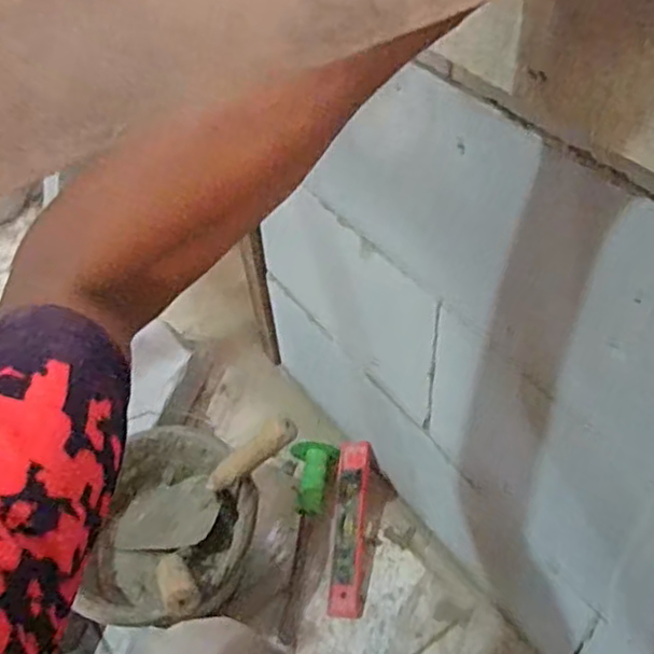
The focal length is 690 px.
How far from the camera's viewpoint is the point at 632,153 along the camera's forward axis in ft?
1.119

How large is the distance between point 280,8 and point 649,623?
1.928ft

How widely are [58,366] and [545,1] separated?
27.8 centimetres

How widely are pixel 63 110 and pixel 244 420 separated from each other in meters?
0.940

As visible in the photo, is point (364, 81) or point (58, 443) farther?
point (364, 81)

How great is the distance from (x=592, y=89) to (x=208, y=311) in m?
0.907

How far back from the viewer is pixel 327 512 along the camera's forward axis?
34.91 inches

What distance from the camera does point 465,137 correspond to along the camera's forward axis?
47.8 cm

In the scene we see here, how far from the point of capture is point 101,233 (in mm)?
317

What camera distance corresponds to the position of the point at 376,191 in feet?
2.022

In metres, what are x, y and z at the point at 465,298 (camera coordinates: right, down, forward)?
(0.118, -0.023, 0.579)

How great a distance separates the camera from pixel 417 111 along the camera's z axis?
1.668 ft

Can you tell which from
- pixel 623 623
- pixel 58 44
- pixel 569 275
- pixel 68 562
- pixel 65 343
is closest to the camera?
pixel 58 44

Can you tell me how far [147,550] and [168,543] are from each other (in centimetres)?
2.6

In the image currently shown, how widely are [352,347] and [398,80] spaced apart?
1.268 ft

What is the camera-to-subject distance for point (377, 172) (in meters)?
0.602

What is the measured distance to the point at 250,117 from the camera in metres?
0.310

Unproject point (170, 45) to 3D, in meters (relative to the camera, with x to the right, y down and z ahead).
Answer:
(-0.025, -0.046, 0.119)

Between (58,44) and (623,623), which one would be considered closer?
(58,44)

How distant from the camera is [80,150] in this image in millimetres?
122

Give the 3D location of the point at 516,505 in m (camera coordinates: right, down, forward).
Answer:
(0.184, 0.173, 0.645)

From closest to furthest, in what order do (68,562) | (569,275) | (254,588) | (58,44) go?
(58,44), (68,562), (569,275), (254,588)
